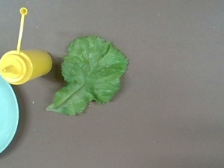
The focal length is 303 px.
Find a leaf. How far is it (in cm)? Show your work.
Position in the image: (91, 74)
Edges: (78, 114), (103, 39)
Apparent span = √((103 − 78)² + (114 − 39)²) = 79 px
Physical span ≈ 14.4 cm
Distance = focal length × physical span ÷ apparent span = 303 × 14.4 ÷ 79 = 55.2 cm
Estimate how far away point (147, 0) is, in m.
0.537
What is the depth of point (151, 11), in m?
0.540
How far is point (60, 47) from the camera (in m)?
0.551
